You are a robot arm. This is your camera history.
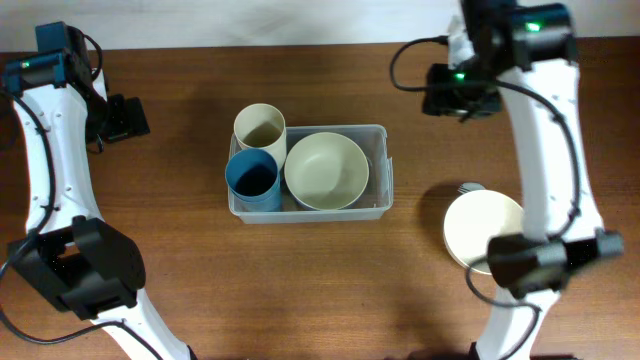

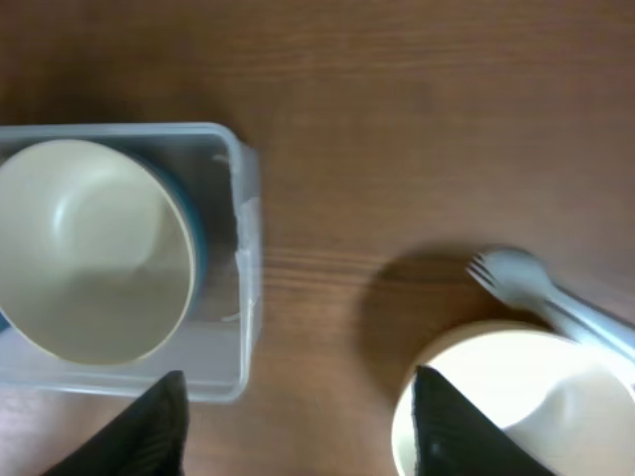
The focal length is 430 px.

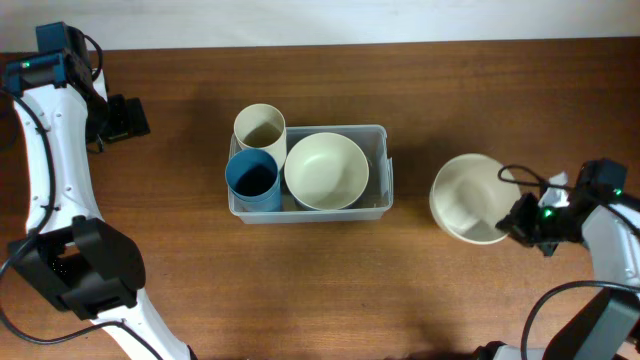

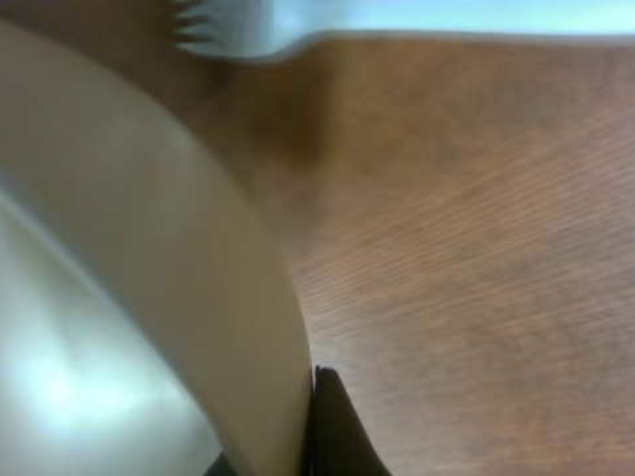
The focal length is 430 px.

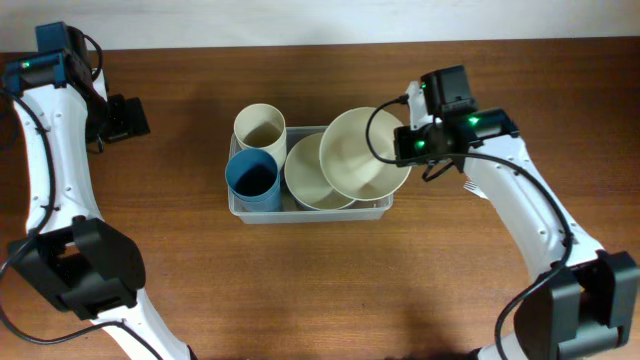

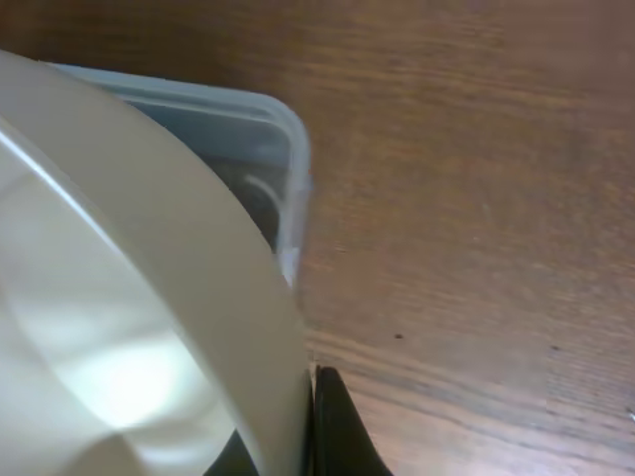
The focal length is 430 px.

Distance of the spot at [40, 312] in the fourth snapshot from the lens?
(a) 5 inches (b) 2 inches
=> (a)
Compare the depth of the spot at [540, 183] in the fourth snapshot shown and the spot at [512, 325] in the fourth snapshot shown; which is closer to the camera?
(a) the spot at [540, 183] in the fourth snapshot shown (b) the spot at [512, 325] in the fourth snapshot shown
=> (a)
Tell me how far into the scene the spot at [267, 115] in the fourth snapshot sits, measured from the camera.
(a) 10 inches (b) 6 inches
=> (b)
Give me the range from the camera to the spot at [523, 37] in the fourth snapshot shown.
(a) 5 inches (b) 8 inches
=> (a)
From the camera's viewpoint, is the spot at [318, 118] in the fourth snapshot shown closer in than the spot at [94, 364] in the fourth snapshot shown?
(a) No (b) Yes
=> (a)
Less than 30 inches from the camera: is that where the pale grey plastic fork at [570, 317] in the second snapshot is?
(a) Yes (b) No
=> (a)
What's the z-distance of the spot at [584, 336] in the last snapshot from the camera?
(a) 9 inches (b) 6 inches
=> (a)
